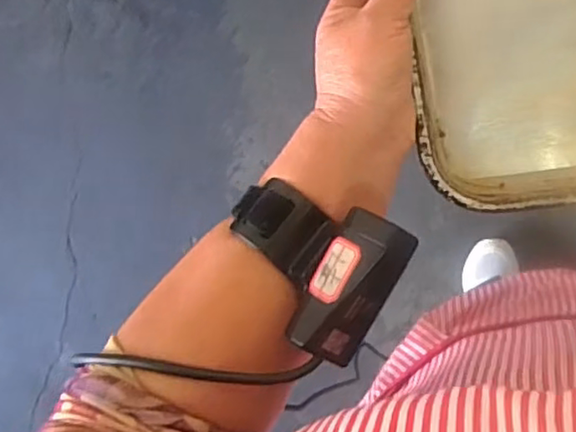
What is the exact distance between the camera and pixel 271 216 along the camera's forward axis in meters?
0.30

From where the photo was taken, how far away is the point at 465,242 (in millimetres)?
1221

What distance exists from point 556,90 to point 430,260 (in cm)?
93.3

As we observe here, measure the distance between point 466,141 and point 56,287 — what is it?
1.39 meters

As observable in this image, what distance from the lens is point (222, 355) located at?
0.30 metres

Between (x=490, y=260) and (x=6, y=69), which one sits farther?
(x=6, y=69)

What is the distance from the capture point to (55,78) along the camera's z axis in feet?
4.92

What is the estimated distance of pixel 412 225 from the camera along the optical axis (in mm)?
1246

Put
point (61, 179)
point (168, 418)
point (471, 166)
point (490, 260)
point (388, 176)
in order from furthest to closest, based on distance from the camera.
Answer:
point (61, 179), point (490, 260), point (471, 166), point (388, 176), point (168, 418)

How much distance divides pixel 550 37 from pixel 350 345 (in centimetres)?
21.5

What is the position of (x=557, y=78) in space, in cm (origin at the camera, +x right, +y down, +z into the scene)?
(16.1, -8.2, 35.1)

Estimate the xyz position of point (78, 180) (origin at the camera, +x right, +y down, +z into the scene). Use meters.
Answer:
(-0.498, -0.092, 1.504)

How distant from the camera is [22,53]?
1.53m

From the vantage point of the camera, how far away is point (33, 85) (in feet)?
5.03

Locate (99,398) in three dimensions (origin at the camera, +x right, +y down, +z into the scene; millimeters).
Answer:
(-85, 81, 300)

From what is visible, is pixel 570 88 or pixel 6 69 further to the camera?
pixel 6 69

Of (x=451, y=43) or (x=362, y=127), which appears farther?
(x=451, y=43)

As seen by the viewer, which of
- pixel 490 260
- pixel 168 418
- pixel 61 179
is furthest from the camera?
pixel 61 179

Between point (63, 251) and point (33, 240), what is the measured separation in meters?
0.11

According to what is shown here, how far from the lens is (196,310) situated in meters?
0.31

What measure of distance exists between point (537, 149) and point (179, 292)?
8.71 inches

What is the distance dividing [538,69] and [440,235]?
0.92 metres

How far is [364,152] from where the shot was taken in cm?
31.4
